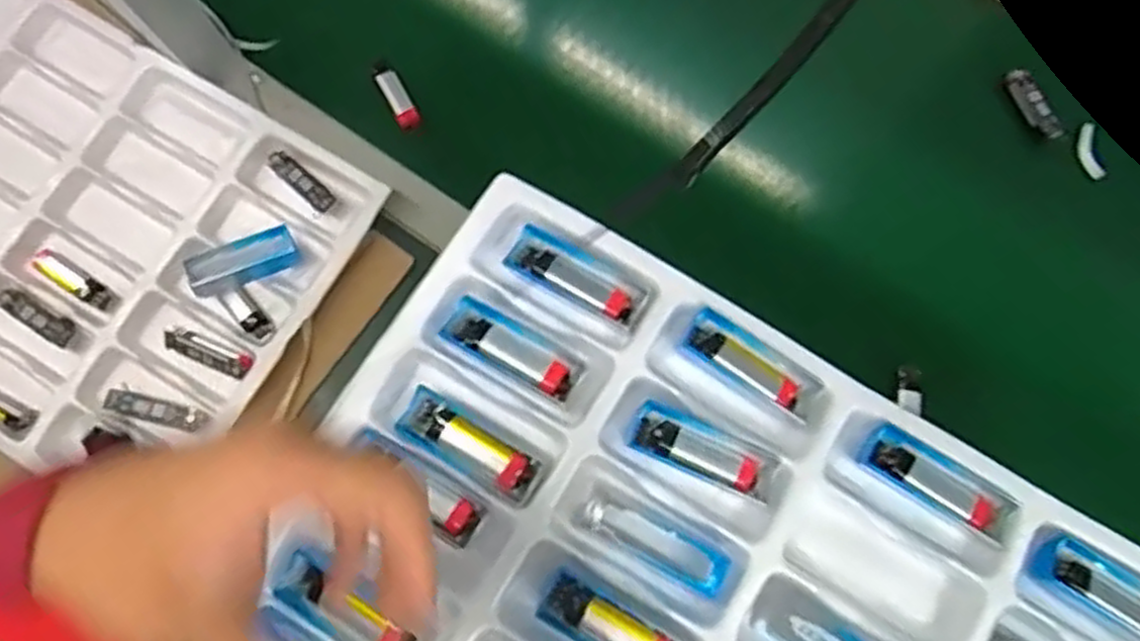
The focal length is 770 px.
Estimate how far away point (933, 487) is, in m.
0.419
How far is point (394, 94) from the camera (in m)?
0.628
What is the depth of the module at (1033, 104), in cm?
62.8
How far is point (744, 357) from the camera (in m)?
0.427
